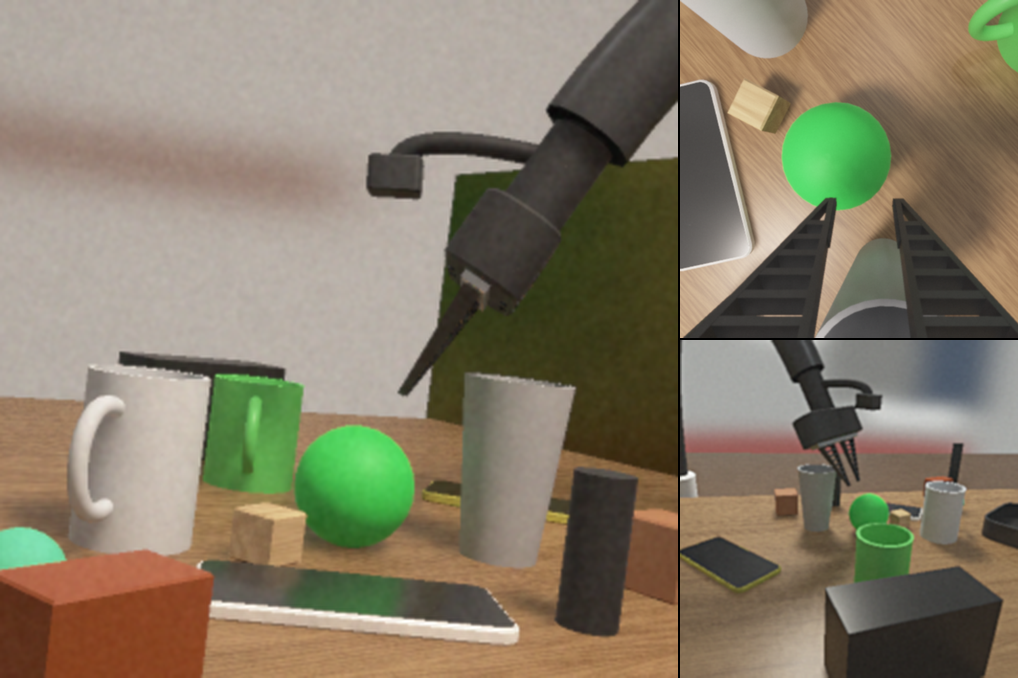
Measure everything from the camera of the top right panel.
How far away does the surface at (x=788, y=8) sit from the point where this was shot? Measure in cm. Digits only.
18.2
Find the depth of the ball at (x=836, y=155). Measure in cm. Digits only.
14.5
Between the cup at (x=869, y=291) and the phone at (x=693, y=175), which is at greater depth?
phone
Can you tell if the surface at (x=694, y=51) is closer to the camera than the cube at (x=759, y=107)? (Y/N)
N
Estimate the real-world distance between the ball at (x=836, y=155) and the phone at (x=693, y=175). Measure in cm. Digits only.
14.5
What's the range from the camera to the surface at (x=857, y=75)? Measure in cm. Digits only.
21.4
